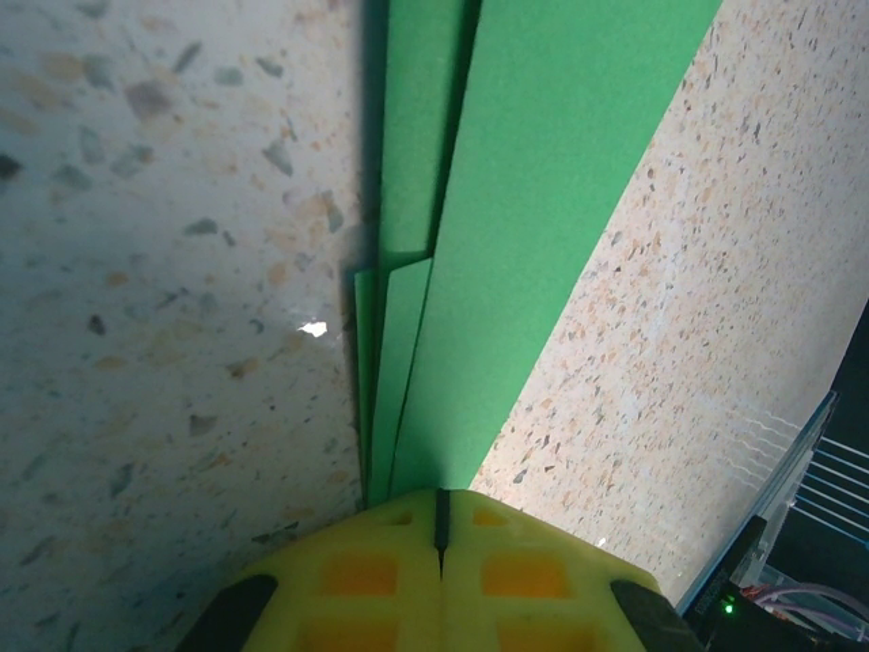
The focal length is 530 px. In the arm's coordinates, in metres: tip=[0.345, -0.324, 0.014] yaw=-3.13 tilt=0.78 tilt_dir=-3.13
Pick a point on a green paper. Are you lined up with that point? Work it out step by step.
Green paper: pixel (575, 80)
Where the gripper would land if lowered vertically: (430, 510)
Error right in the picture ≈ 0.015 m
Error up in the picture ≈ 0.070 m
Picture right, in the arm's axes = (cos(yaw), sin(yaw)) = (cos(-3.13), sin(-3.13)) = (-1.000, -0.012)
Picture up, in the arm's axes = (-sin(yaw), cos(yaw)) = (0.012, -1.000)
Move = error right * picture right + error up * picture up = 0.015 * (-1.000, -0.012) + 0.070 * (0.012, -1.000) = (-0.014, -0.070) m
New position = tip + move = (0.345, -0.324) + (-0.014, -0.070) = (0.331, -0.394) m
Distance to move = sqrt((-0.014)^2 + (-0.070)^2) = 0.071 m
Lined up (within 0.02 m)? 0.071 >= 0.02, so no
